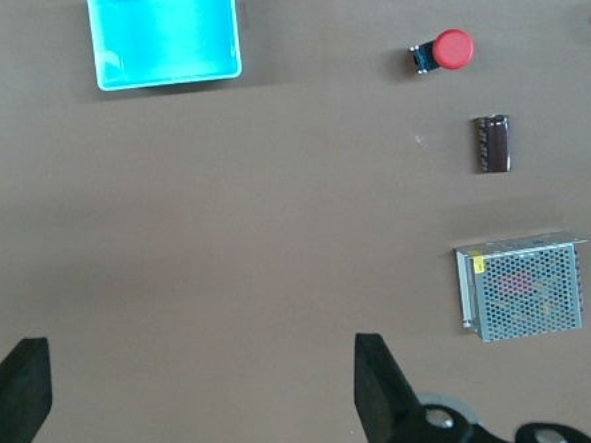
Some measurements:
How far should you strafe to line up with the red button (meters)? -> 0.217 m to the right
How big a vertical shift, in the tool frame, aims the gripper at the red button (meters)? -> 0.135 m up
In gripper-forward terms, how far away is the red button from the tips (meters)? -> 0.342 m
